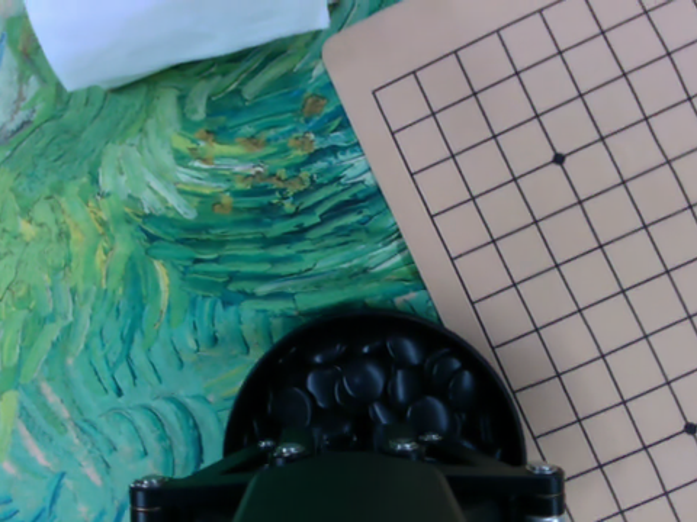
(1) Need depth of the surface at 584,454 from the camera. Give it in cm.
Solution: 31.5 cm.
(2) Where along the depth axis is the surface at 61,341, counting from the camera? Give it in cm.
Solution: 34.6 cm.
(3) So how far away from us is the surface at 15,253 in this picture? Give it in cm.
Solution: 35.2 cm.
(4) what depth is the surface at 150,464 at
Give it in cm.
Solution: 33.7 cm.
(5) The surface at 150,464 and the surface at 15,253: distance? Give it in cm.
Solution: 13.3 cm.
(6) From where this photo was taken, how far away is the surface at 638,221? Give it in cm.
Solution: 31.9 cm.
